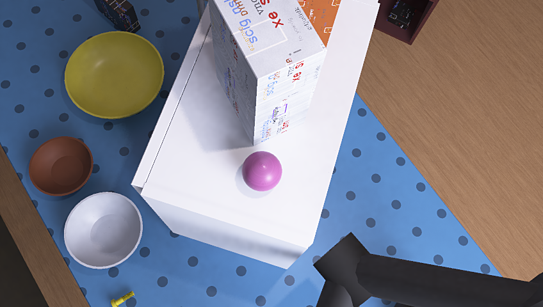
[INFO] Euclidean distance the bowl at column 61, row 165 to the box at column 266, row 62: 0.515 m.
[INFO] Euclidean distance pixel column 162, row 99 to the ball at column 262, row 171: 0.396 m.
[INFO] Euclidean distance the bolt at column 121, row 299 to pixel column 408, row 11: 1.570 m.
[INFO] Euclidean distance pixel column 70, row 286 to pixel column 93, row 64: 0.955 m.
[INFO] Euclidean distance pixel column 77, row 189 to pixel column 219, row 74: 0.340 m.
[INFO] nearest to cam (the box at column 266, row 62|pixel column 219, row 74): The box at column 266, row 62.
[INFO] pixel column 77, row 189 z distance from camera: 0.732 m.
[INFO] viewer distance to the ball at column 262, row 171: 0.483 m.
